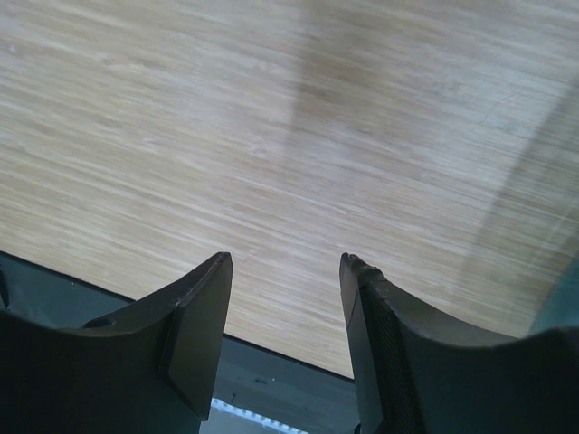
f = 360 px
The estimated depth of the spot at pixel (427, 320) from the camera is 8 centimeters.
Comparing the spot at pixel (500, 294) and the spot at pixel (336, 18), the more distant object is the spot at pixel (500, 294).
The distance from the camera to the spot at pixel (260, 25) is 18 centimeters.
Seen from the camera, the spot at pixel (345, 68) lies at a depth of 18 centimeters.
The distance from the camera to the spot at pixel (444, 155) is 19 centimeters.
